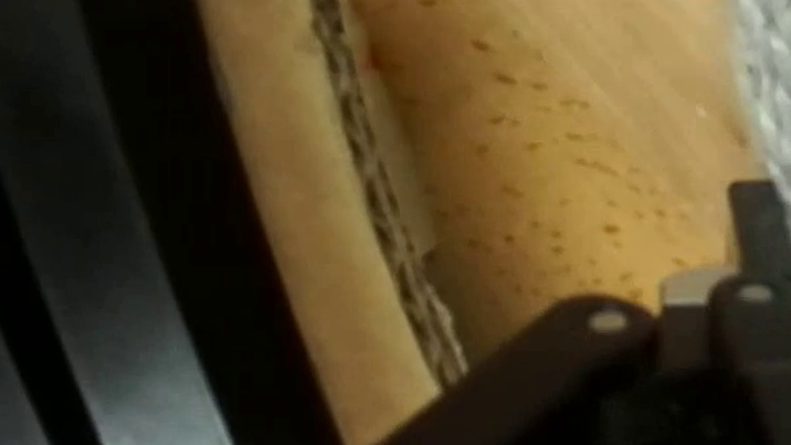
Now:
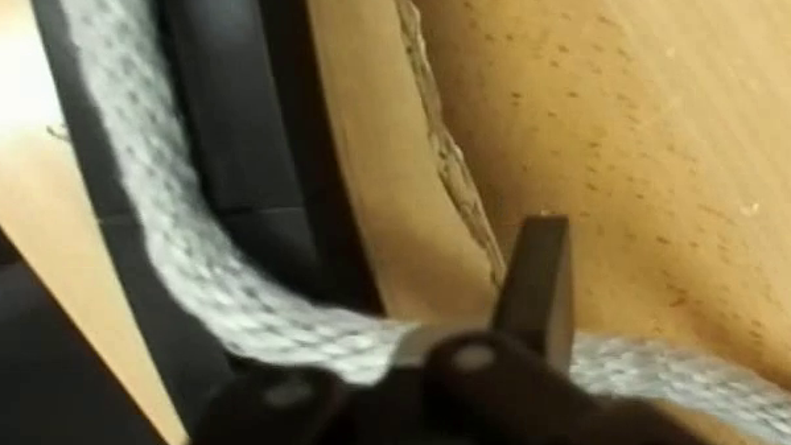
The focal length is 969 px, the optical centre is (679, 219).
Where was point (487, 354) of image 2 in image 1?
on the gripper
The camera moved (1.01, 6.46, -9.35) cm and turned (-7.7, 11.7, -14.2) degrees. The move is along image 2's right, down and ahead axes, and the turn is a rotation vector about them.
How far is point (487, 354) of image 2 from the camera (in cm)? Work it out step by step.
Same point in image 1: it moves with the camera, so can't triangulate
Depth ~ 11.3 cm
